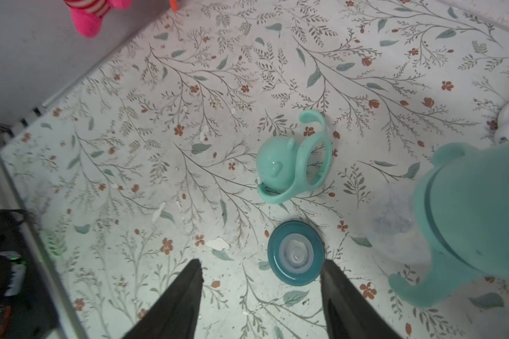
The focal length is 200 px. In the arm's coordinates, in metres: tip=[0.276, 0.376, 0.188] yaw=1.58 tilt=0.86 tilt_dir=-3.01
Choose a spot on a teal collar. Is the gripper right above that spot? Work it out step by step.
Teal collar: pixel (295, 252)
Where the gripper would land: (279, 257)
Gap right in the image ≈ 0.018 m
Gap up in the image ≈ 0.005 m
Image right, in the arm's axes = (cos(yaw), sin(yaw)) = (cos(1.58), sin(1.58)) = (-0.009, 1.000)
Image up, in the arm's axes = (-sin(yaw), cos(yaw)) = (-1.000, -0.009)
Move = gap right × image right + gap up × image up = 0.018 × (-0.009, 1.000) + 0.005 × (-1.000, -0.009) = (-0.005, 0.018) m
New position = tip + move = (0.276, 0.376) + (-0.005, 0.018) = (0.271, 0.394) m
Length of the move = √((-0.005)² + 0.018²) = 0.019 m
Lined up (within 0.02 m)? 0.019 < 0.02, so yes
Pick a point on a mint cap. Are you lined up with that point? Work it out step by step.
Mint cap: pixel (274, 167)
Where the gripper would land: (279, 257)
Gap right in the image ≈ -0.002 m
Gap up in the image ≈ 0.093 m
Image right, in the arm's axes = (cos(yaw), sin(yaw)) = (cos(1.58), sin(1.58)) = (-0.009, 1.000)
Image up, in the arm's axes = (-sin(yaw), cos(yaw)) = (-1.000, -0.009)
Move = gap right × image right + gap up × image up = -0.002 × (-0.009, 1.000) + 0.093 × (-1.000, -0.009) = (-0.093, -0.003) m
New position = tip + move = (0.276, 0.376) + (-0.093, -0.003) = (0.183, 0.373) m
Length of the move = √((-0.093)² + (-0.003)²) = 0.093 m
Lined up (within 0.02 m)? 0.093 ≥ 0.02, so no
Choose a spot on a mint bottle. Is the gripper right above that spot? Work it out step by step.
Mint bottle: pixel (484, 219)
Where the gripper would land: (279, 257)
Gap right in the image ≈ 0.112 m
Gap up in the image ≈ 0.023 m
Image right, in the arm's axes = (cos(yaw), sin(yaw)) = (cos(1.58), sin(1.58)) = (-0.009, 1.000)
Image up, in the arm's axes = (-sin(yaw), cos(yaw)) = (-1.000, -0.009)
Move = gap right × image right + gap up × image up = 0.112 × (-0.009, 1.000) + 0.023 × (-1.000, -0.009) = (-0.024, 0.112) m
New position = tip + move = (0.276, 0.376) + (-0.024, 0.112) = (0.252, 0.488) m
Length of the move = √((-0.024)² + 0.112²) = 0.115 m
Lined up (within 0.02 m)? 0.115 ≥ 0.02, so no
